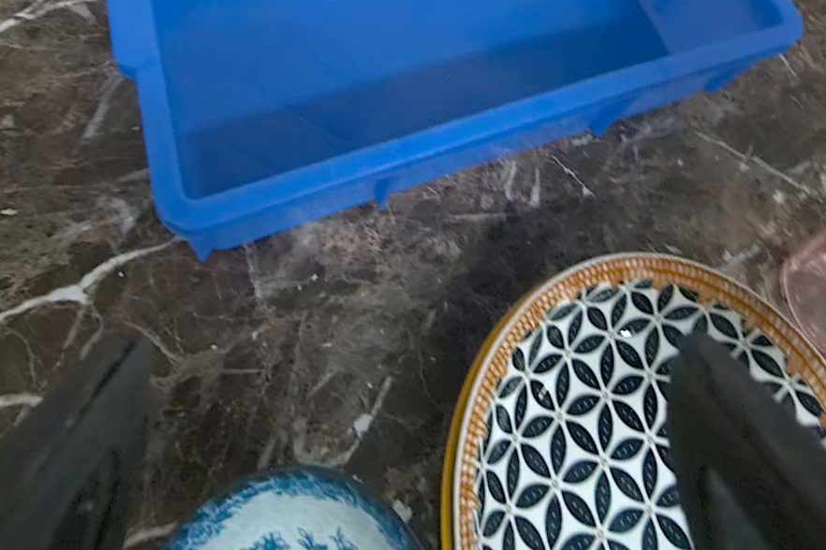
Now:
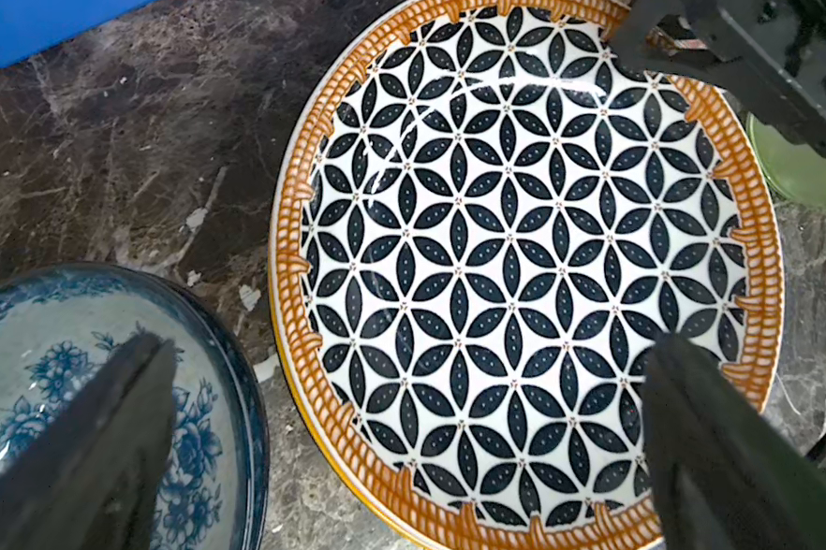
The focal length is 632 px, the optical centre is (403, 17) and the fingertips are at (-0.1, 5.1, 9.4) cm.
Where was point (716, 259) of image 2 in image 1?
out of view
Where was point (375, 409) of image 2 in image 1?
out of view
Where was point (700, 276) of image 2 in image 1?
out of view
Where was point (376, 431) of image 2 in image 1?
out of view
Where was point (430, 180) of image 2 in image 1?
[579, 435]
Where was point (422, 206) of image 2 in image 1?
[571, 460]
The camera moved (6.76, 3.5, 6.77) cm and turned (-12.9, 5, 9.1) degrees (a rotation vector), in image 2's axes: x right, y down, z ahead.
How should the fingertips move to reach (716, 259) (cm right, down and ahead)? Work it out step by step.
Match in image 1: out of view, so can't triangulate
Depth ~ 27.3 cm
Right of the camera ~ 13.6 cm
Down from the camera ~ 9.8 cm
From the fingertips = (right, down, depth) - fingertips = (13.6, 9.8, 27.3) - (-0.1, 5.1, 9.4) = (13.7, 4.7, 17.9) cm
Would closing now pinch that exact spot? no
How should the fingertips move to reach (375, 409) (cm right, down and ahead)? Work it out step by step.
Match in image 1: out of view, so can't triangulate
Depth ~ 23.4 cm
Right of the camera ~ -1.0 cm
Down from the camera ~ 13.6 cm
From the fingertips = (right, down, depth) - fingertips = (-1.0, 13.6, 23.4) - (-0.1, 5.1, 9.4) = (-0.9, 8.5, 14.0) cm
Would closing now pinch that exact spot? no
